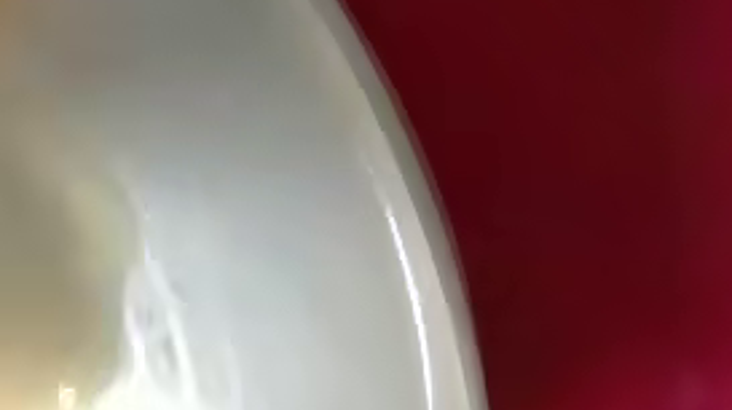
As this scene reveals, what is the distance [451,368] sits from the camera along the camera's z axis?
101 mm

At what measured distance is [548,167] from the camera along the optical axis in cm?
9.3

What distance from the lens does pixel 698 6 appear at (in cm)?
8.3

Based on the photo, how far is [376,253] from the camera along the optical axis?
0.101m

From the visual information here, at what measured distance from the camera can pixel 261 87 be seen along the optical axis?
10.2cm

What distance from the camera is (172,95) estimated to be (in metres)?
0.107

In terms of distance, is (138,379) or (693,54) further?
(138,379)

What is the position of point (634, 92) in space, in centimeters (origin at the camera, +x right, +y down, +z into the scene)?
(2.8, -1.2, 8.7)

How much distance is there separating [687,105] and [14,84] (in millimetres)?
83

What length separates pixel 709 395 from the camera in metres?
0.091

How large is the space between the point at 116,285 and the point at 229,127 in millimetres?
28

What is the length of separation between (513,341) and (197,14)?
0.052 meters

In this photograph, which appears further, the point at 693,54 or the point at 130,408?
the point at 130,408

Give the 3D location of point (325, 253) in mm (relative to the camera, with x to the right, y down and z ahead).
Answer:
(-4, 6, 103)

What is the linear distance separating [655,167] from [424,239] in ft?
0.088

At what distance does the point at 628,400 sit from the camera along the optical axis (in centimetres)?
9.5

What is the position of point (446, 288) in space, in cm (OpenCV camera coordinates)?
(0.9, 1.0, 10.0)

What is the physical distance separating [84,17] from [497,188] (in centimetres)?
5.4

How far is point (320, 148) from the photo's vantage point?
0.101 meters

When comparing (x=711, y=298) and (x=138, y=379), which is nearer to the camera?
(x=711, y=298)
